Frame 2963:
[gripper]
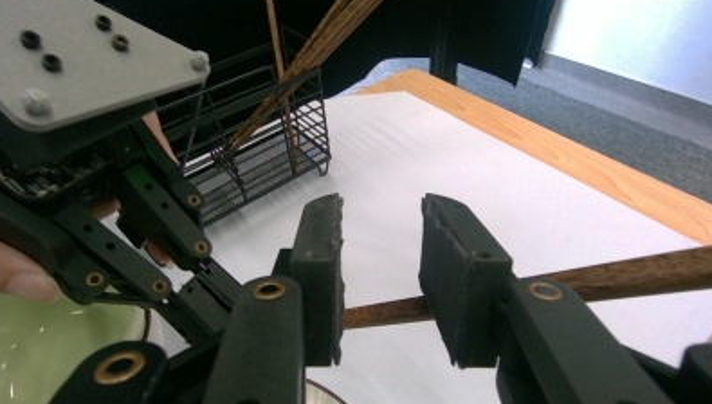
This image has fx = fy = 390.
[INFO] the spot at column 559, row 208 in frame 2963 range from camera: 0.374 meters
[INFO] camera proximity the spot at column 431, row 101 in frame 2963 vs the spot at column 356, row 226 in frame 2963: the spot at column 356, row 226 in frame 2963
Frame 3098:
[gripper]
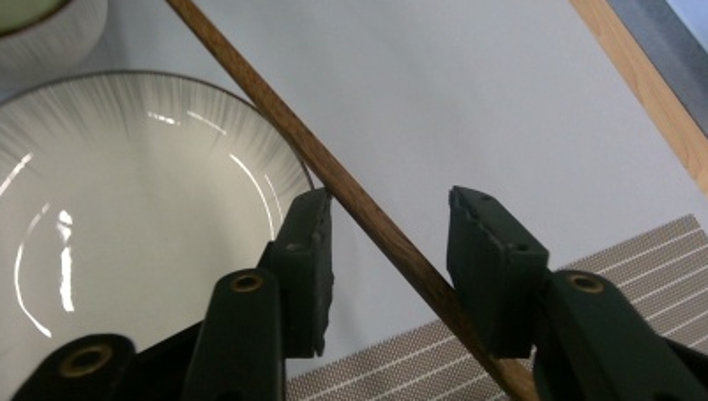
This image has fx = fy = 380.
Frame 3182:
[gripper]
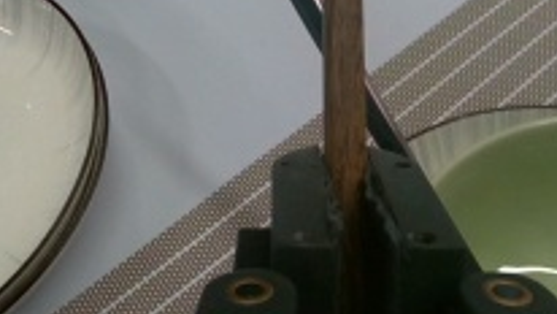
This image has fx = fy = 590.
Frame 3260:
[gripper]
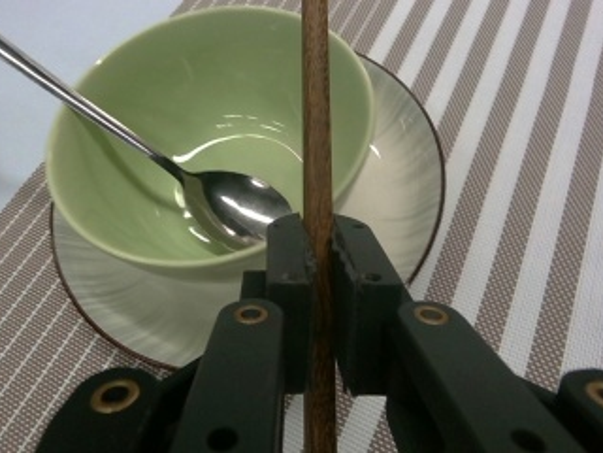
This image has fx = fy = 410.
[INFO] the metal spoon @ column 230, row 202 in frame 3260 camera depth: 0.172 meters
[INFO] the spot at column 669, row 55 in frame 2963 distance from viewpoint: 1.405 meters
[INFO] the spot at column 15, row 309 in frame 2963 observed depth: 0.259 meters
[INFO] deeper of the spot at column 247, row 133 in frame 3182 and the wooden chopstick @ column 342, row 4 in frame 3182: the spot at column 247, row 133 in frame 3182
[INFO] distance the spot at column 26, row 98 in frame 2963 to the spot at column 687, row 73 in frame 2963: 1.842 meters
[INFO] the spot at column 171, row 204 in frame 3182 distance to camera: 0.241 meters
